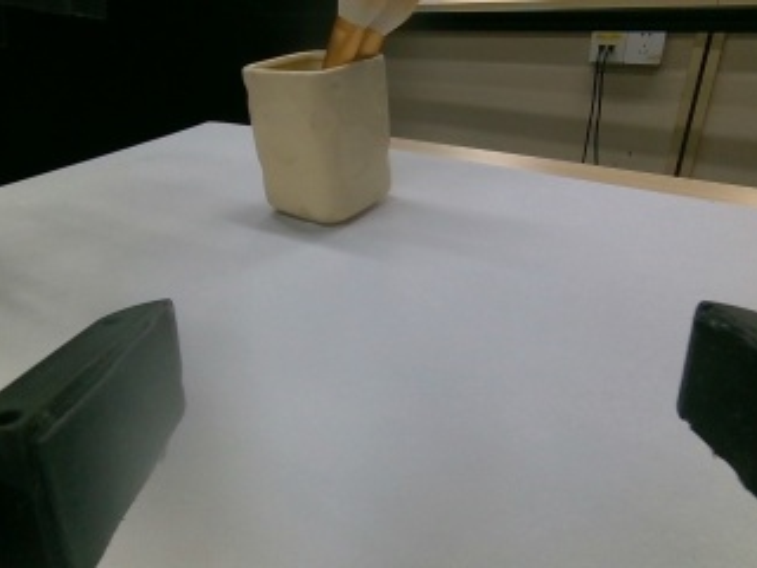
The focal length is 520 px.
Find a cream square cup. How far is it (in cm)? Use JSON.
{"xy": [318, 110], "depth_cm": 33.0}
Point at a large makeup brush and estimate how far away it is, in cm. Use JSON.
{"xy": [351, 41], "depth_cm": 34.7}
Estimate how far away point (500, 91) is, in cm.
151.8
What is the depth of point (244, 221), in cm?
40.1
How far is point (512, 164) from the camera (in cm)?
52.6
